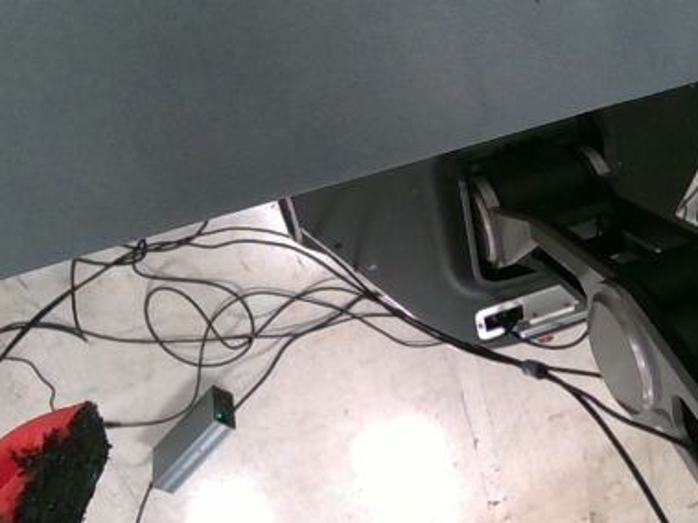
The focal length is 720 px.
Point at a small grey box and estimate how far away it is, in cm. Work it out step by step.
Location: (194, 437)
Edge pixels: (151, 484), (232, 396)
Size in the image = √((232 − 151)² + (484 − 396)²) = 120 px
Real size ≈ 23.9 cm
Depth = focal length × real size / size in the image = 720 × 23.9 / 120 = 143.4 cm
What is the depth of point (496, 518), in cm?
179.9
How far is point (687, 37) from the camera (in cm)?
23.2
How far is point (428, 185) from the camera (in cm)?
88.0
